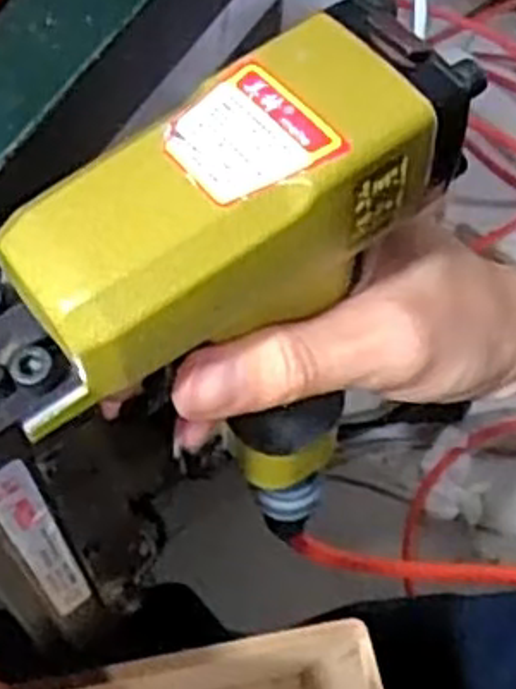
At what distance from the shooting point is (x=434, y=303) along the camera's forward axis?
26.5 cm

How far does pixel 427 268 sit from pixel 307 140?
0.250 ft

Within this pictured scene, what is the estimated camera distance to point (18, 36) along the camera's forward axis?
0.861ft

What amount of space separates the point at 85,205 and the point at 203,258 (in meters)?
0.025

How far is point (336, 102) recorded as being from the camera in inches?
8.14

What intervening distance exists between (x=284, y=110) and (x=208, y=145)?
1.7cm

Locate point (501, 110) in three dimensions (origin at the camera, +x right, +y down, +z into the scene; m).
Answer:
(0.272, -0.263, 1.158)

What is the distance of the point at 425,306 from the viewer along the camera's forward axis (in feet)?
0.864

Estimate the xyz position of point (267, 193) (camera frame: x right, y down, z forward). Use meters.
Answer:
(0.002, -0.029, 0.199)

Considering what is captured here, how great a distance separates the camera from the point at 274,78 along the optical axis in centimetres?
20.9

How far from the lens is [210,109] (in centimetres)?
20.6

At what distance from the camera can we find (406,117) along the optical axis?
0.681 feet

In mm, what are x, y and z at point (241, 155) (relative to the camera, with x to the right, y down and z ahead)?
(-3, -37, 202)

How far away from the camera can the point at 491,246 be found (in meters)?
1.023

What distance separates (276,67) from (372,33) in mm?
23

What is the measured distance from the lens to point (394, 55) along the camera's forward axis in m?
0.214
